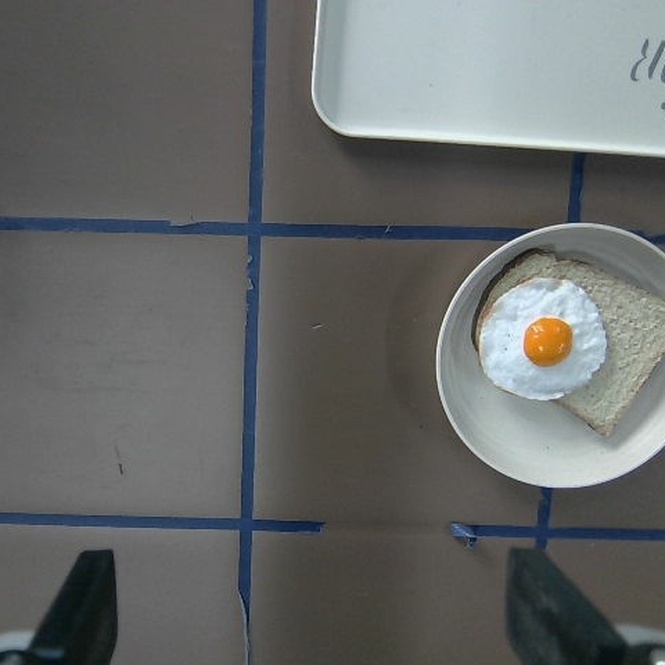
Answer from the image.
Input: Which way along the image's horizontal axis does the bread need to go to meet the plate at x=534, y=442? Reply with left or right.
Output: left
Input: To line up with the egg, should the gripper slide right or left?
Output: right
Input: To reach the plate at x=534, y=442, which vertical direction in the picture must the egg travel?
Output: down
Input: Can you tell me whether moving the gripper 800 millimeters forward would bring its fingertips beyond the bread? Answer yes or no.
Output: yes
